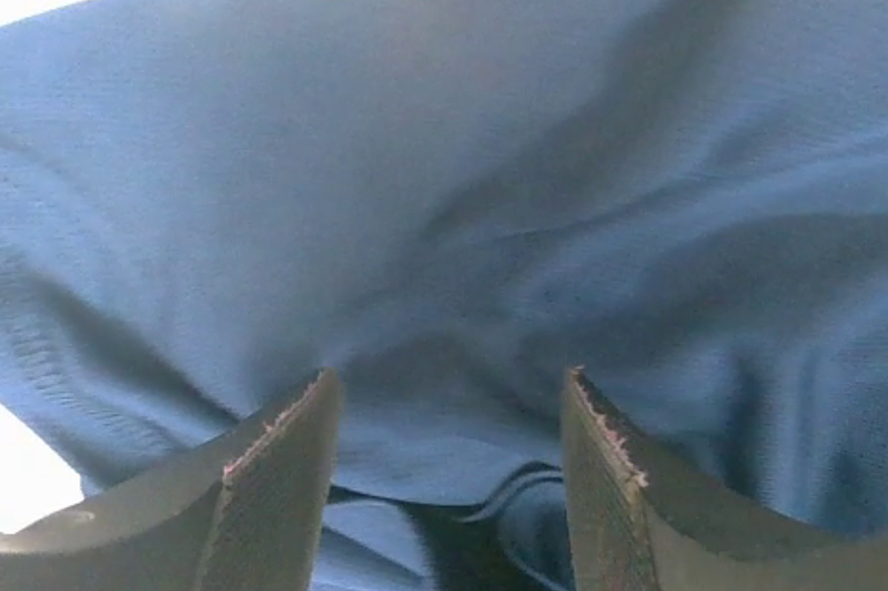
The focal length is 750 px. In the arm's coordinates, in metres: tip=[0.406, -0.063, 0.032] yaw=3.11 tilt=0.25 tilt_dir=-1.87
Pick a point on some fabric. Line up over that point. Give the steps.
Fabric: pixel (744, 158)
Spot straight below the gripper: (443, 354)
Offset right in the image ≈ 0.053 m
Offset up in the image ≈ 0.046 m
Image right, in the arm's axes = (cos(yaw), sin(yaw)) = (cos(3.11), sin(3.11)) = (-1.000, 0.032)
Image up, in the arm's axes = (-sin(yaw), cos(yaw)) = (-0.032, -1.000)
Move = offset right · image right + offset up · image up = 0.053 · (-1.000, 0.032) + 0.046 · (-0.032, -1.000) = (-0.054, -0.044) m
Goal = tip + move = (0.406, -0.063) + (-0.054, -0.044) = (0.352, -0.107) m
Length of the move = √((-0.054)² + (-0.044)²) = 0.070 m
Lined up to begin with (within 0.02 m)? 0.070 ≥ 0.02, so no
